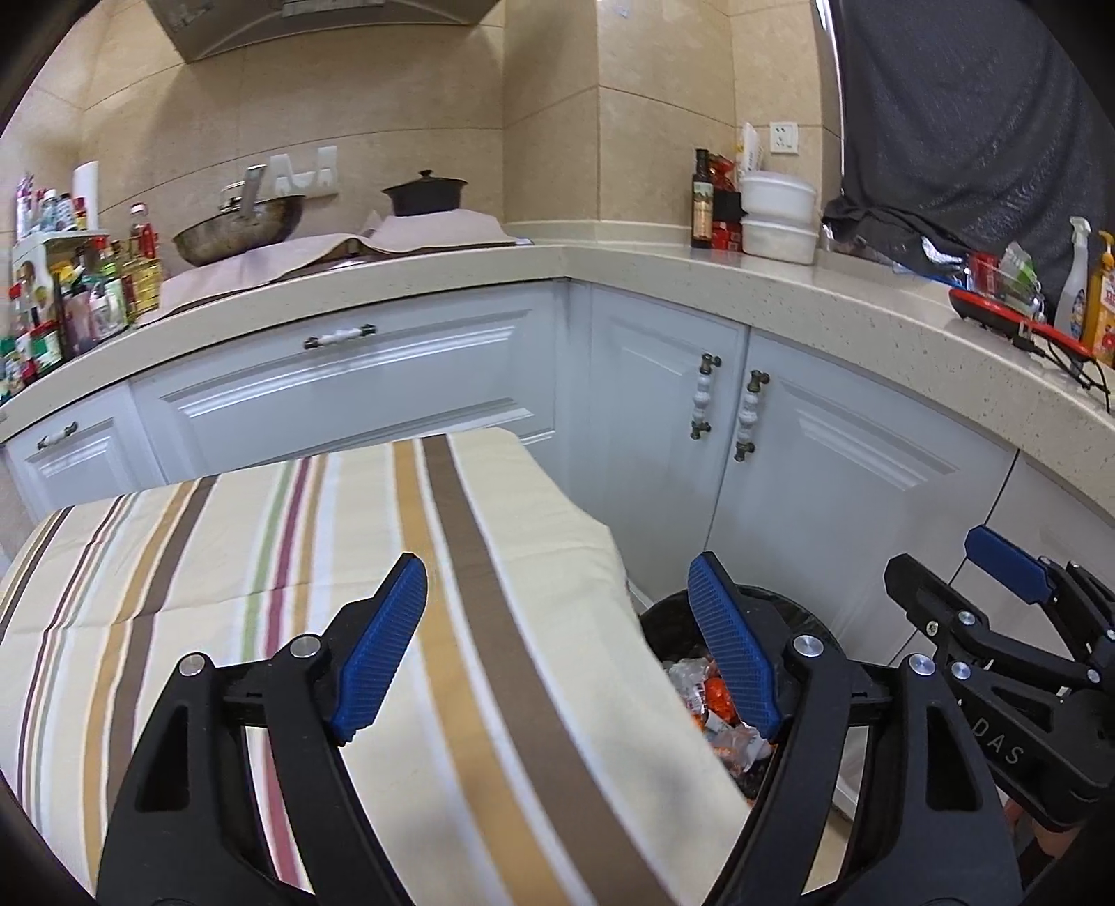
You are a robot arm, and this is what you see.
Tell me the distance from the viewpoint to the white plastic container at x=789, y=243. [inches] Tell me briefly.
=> About 28.8 inches.
